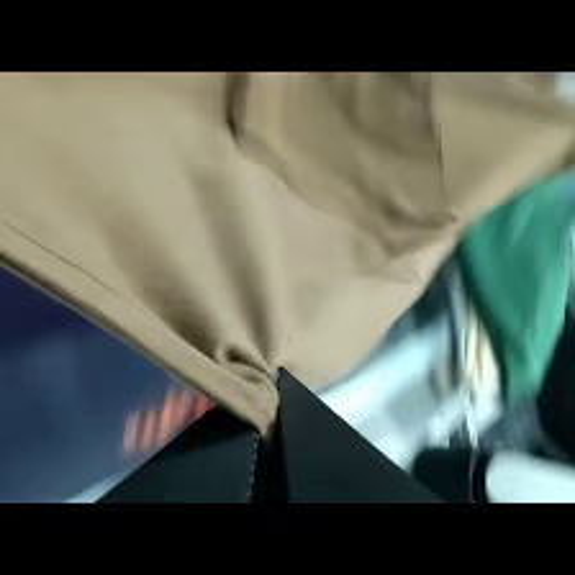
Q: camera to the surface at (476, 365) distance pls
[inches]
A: Approximately 35.1 in.
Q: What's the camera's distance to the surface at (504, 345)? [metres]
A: Roughly 0.881 m from the viewpoint.
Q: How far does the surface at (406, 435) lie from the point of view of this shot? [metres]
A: I'd estimate 0.745 m.
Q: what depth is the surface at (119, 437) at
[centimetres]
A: 42.2 cm from the camera.
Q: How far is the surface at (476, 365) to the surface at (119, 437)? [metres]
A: About 0.617 m, straight-line.
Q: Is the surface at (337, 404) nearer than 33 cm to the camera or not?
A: no
